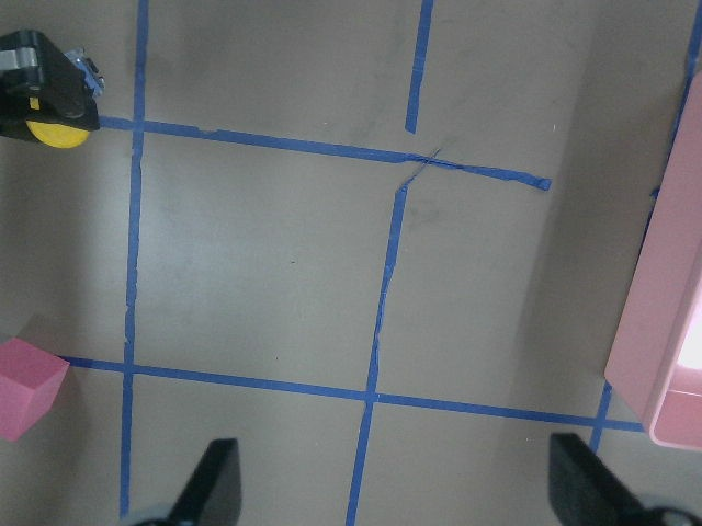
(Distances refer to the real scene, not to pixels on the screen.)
Pixel (109, 409) lies at a distance from pixel (523, 358) of about 16.6in.
Pixel (133, 88) is at a depth of 17.9in.
The camera is separated from pixel (523, 358) by 19.9in.
